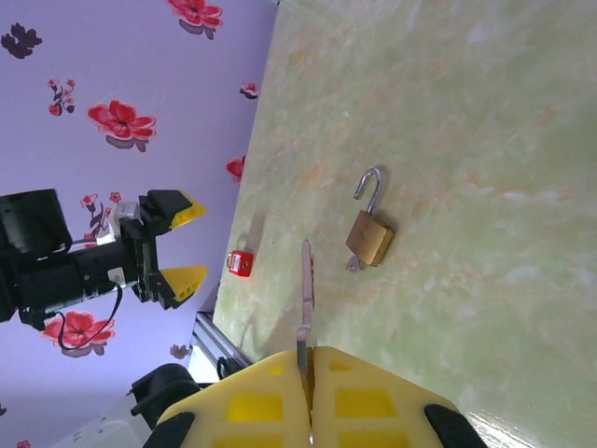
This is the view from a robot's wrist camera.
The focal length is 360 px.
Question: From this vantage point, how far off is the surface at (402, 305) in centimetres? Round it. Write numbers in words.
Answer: Thirty-two centimetres.

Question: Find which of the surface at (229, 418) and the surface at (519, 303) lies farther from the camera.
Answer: The surface at (519, 303).

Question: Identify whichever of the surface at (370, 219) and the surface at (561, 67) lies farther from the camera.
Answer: The surface at (370, 219).

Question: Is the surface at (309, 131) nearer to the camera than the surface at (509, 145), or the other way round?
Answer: The surface at (509, 145).

